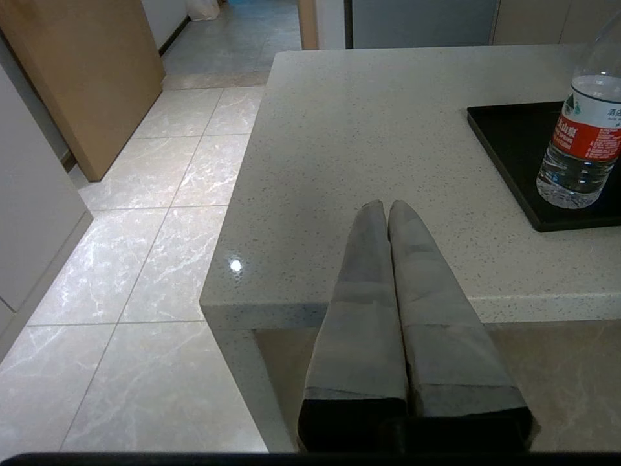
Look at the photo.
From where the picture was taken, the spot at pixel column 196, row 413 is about 125.2cm away.
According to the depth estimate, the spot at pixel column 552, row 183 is 42.7cm from the camera.
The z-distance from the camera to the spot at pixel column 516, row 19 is 166.5cm.
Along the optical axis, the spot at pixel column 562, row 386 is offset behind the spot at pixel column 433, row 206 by 63.4cm.
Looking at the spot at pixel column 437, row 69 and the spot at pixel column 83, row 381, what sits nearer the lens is the spot at pixel column 437, row 69.
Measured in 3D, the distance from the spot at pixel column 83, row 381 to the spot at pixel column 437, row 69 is 137.1cm.
